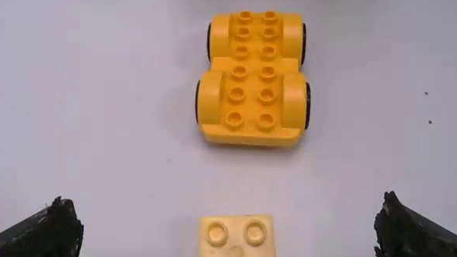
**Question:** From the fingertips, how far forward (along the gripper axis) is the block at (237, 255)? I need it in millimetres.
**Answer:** 13 millimetres along the approach axis.

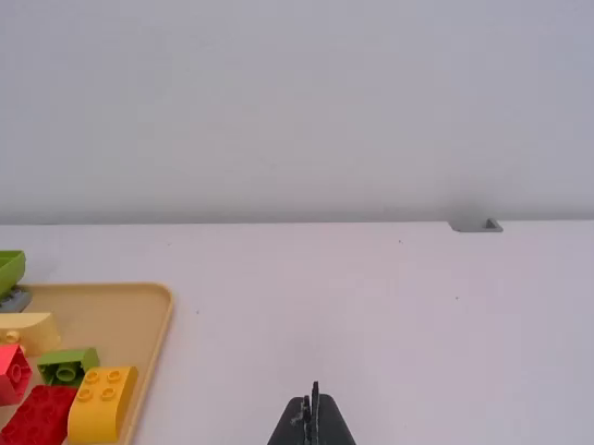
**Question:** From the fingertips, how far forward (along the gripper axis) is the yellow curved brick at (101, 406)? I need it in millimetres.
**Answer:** 146 millimetres along the approach axis.

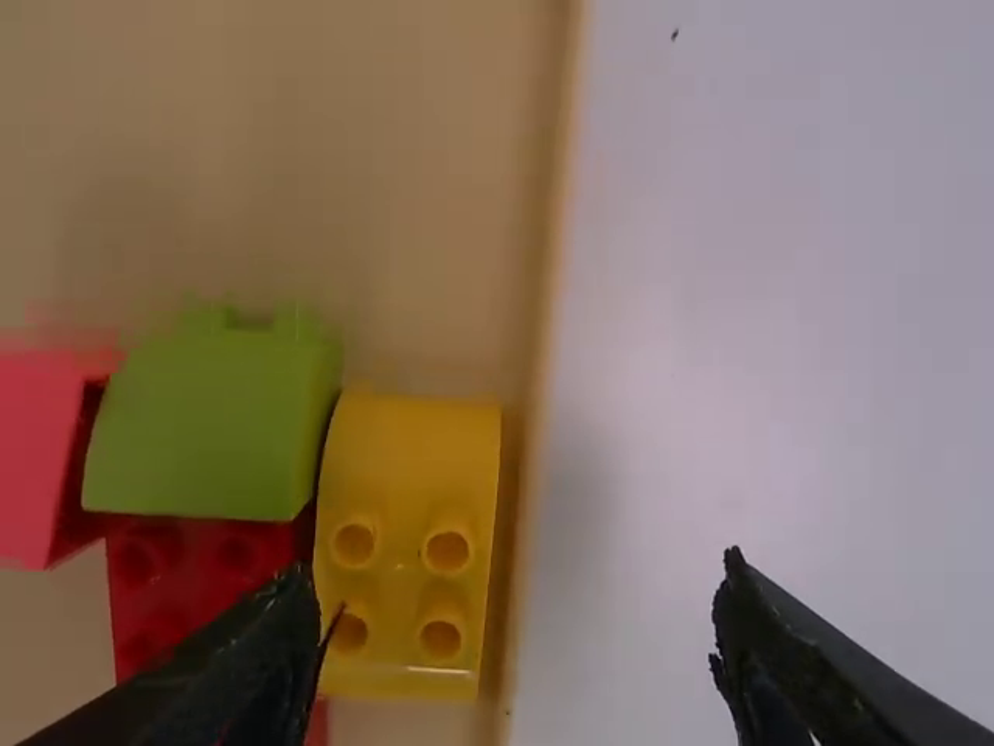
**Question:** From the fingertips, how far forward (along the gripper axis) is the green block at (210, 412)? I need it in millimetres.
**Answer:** 15 millimetres along the approach axis.

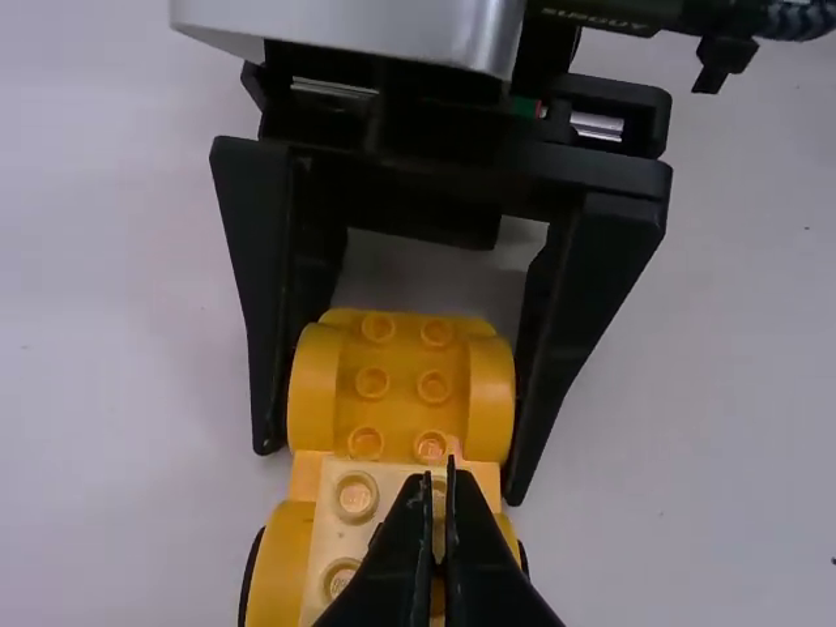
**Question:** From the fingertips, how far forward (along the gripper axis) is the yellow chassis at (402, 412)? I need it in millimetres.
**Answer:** 33 millimetres along the approach axis.

